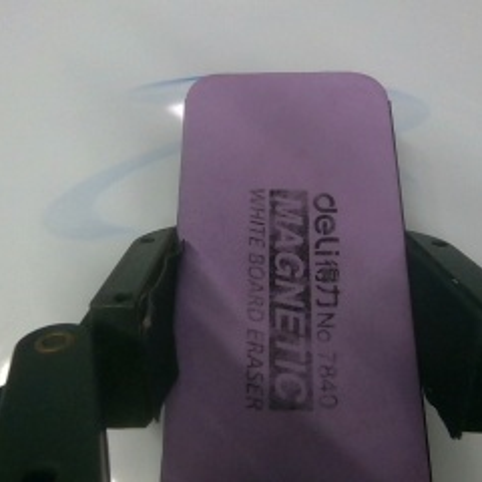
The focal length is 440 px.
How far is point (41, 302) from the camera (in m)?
0.122
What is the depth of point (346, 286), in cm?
8.4
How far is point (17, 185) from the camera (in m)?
0.134
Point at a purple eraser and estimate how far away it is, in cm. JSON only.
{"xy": [294, 406], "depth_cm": 7.8}
